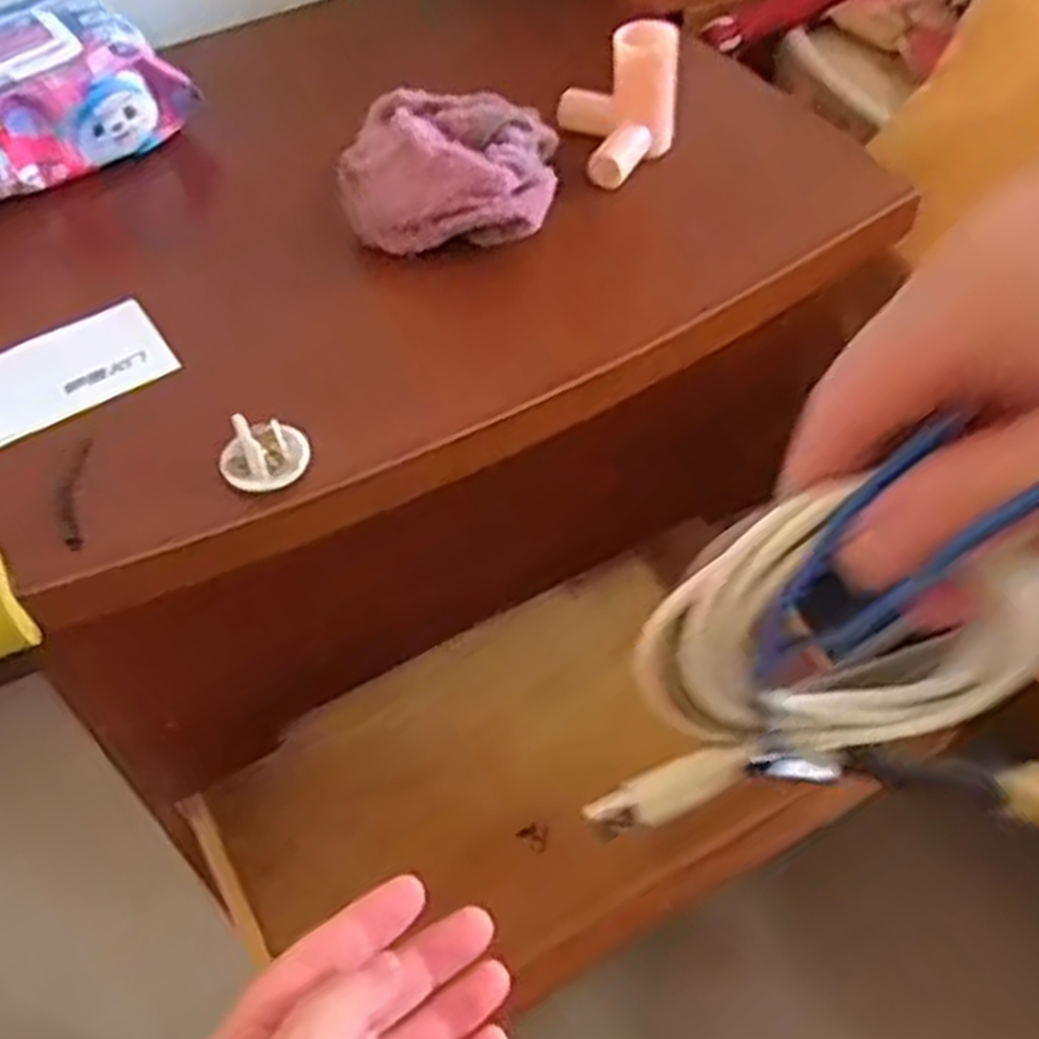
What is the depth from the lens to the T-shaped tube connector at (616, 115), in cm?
51.0
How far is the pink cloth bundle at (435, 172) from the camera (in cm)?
48.8
